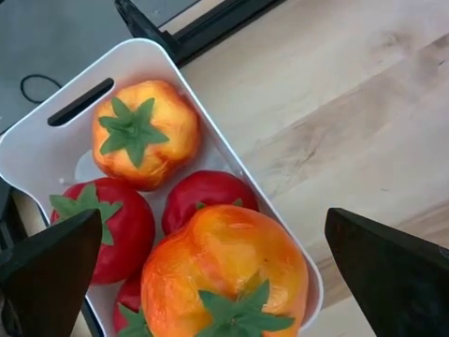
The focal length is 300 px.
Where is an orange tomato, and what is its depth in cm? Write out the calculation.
Position in the image: (232, 247)
Edge pixels: (143, 271), (307, 271)
Span in the image = 307 - 143 = 164 px
Actual span ≈ 7.6 cm
Depth = focal length × actual span / span in the image = 300 × 7.6 / 164 = 13.9 cm
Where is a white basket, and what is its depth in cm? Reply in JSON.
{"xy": [43, 157], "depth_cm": 23.2}
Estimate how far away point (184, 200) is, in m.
0.186
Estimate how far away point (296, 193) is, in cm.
23.6
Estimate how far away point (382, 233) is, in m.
0.083
